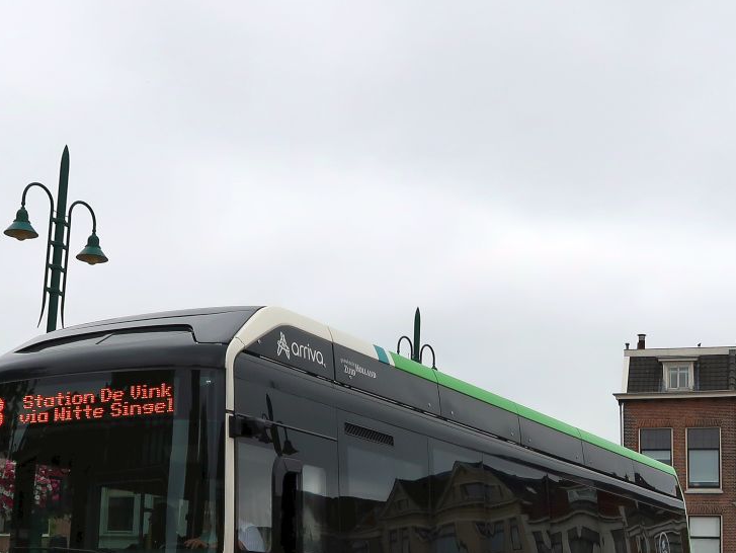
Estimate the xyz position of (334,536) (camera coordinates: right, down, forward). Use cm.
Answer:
(-27, 212, 998)

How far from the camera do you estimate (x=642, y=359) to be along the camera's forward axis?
50.8 m

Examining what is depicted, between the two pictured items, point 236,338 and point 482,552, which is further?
point 482,552

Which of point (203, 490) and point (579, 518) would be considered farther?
point (579, 518)

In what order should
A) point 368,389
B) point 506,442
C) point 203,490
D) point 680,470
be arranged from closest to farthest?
point 203,490
point 368,389
point 506,442
point 680,470

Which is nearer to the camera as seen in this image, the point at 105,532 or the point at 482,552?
the point at 105,532

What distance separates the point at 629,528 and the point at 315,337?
7.60 metres

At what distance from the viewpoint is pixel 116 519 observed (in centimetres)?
876

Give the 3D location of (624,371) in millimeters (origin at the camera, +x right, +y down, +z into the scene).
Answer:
(10493, 3910, 50883)

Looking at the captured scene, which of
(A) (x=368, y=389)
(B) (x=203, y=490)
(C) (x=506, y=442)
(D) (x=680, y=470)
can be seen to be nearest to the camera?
(B) (x=203, y=490)

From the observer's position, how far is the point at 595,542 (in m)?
15.1

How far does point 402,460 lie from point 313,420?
59.4 inches

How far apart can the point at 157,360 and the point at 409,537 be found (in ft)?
10.5

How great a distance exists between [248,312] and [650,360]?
4299 cm

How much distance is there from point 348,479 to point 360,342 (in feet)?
4.86

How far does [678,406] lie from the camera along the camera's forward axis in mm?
49282

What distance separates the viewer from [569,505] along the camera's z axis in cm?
1450

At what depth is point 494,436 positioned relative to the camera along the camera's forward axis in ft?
42.8

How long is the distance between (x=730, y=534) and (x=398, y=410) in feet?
127

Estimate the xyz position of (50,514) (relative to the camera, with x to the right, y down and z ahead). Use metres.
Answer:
(-2.33, 1.74, 8.97)

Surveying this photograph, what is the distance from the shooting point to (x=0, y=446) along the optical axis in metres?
9.39

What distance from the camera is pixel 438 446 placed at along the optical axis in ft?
38.8

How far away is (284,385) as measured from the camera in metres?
9.69
